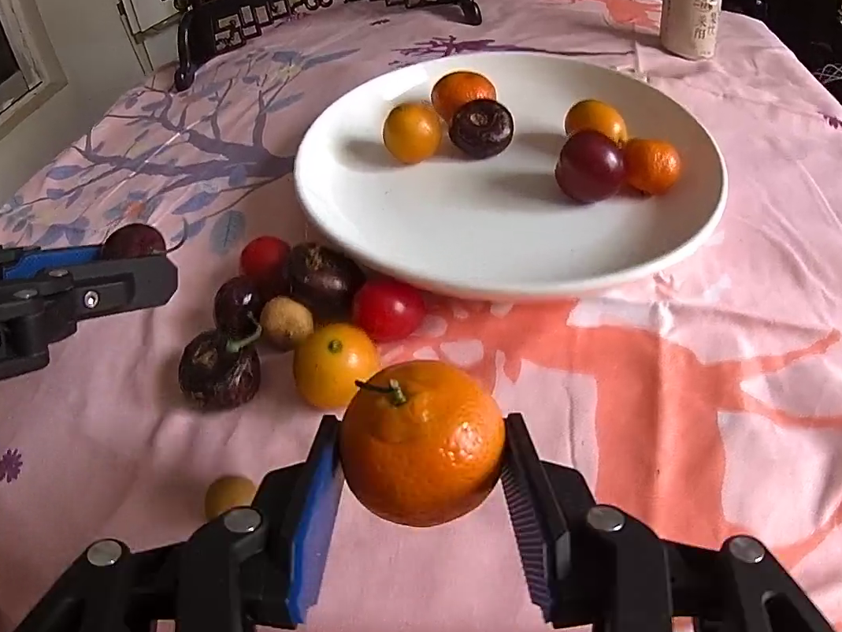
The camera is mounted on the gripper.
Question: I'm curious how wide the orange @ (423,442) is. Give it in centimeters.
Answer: I'd estimate 3.7 cm.

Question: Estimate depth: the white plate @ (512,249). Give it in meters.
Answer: It's 0.245 m away.

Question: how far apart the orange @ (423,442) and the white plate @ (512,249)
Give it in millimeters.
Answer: Just about 163 mm.

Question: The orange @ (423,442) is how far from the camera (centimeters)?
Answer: Its depth is about 9.9 cm.

